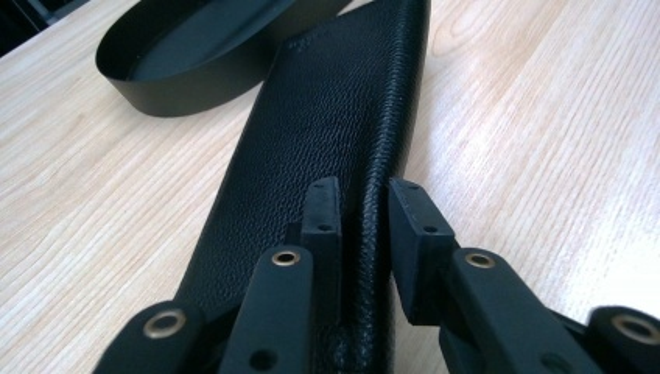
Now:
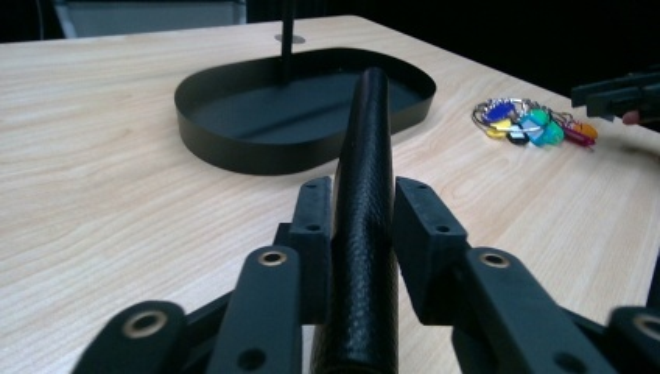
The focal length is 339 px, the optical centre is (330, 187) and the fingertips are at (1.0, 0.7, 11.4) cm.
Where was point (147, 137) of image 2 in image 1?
[98, 115]
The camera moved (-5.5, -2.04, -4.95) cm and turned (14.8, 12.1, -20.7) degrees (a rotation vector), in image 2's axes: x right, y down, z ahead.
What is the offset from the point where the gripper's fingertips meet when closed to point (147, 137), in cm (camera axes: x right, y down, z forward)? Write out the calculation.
Same point in image 1: (98, 115)
Lens distortion: small
Corrected for the turn = (98, 115) rotated by (-14.8, -12.1, 20.7) degrees = (26, 98)
Parallax in x = 26 − 147 = -121 px
Pixels from centre = 26 − 330 = -304 px
Depth = (focal length × move right − pixels from centre × move ahead) ÷ parallax = (339 × (-5.5) − (-304) × (-4.95)) ÷ (-121) = (-1864.5 − 1504.8) ÷ (-121) = -3369.3 ÷ (-121) = 27.8 cm
Right of the camera ≈ -15.2 cm
Down from the camera ≈ -4.1 cm
Offset = (right, down, depth) − fingertips = (-15.2, -4.1, 27.8) − (1.0, 0.7, 11.4) = (-16.2, -4.8, 16.4) cm
Is that point where the fingertips would close? no
